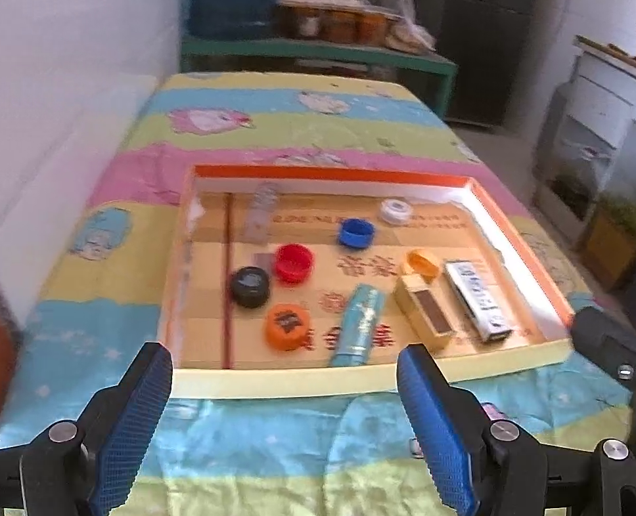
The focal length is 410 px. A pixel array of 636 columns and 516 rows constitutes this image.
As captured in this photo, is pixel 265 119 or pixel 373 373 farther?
pixel 265 119

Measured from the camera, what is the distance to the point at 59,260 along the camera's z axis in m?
0.29

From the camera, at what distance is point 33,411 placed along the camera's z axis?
189 mm

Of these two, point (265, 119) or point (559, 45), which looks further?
point (559, 45)

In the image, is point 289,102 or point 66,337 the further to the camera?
point 289,102

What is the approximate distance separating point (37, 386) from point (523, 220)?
0.50 metres

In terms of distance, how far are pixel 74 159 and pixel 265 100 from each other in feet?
1.22

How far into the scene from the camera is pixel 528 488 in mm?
60

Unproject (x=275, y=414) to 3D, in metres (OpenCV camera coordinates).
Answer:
(-0.024, 0.092, 0.224)

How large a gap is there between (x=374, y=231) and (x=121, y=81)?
38.3 centimetres

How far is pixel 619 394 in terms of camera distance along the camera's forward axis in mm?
256

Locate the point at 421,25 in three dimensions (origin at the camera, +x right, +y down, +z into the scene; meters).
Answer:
(0.601, -1.285, 1.944)

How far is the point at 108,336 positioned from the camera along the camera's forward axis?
0.24 metres

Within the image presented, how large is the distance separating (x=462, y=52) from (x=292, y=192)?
6.633ft

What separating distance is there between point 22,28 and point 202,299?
0.24 metres

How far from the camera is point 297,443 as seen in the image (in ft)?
0.70

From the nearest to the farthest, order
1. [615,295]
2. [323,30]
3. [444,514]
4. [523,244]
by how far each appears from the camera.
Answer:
[444,514] → [523,244] → [323,30] → [615,295]

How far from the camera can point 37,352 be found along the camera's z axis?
22.0 cm

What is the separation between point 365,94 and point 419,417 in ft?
2.33

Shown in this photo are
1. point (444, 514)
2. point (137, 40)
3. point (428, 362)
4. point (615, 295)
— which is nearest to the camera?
point (428, 362)

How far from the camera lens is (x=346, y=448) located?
0.21 metres

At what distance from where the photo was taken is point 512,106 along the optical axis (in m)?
2.24

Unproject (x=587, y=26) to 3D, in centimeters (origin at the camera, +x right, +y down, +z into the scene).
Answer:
(148.0, -120.8, 155.5)
